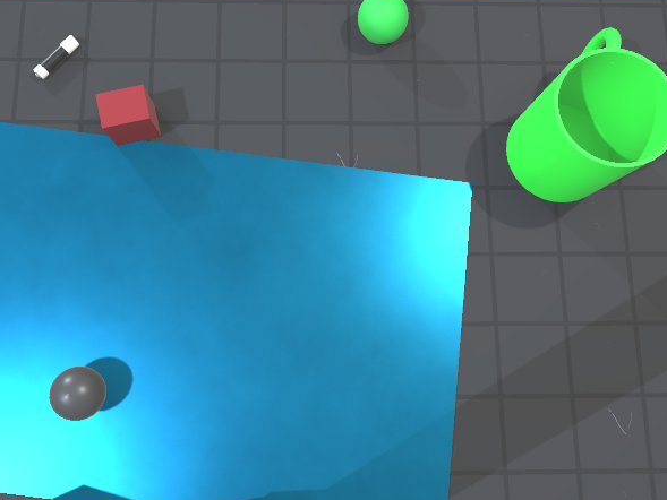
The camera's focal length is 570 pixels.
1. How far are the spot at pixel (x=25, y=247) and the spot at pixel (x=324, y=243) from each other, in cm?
24.4 cm.
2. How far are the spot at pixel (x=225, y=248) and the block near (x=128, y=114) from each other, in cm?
13.0 cm.
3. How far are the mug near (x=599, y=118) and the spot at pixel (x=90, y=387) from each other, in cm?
46.5 cm.
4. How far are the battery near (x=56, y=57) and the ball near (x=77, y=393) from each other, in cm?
28.3 cm.
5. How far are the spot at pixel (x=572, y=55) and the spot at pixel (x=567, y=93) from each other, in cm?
5.9 cm.
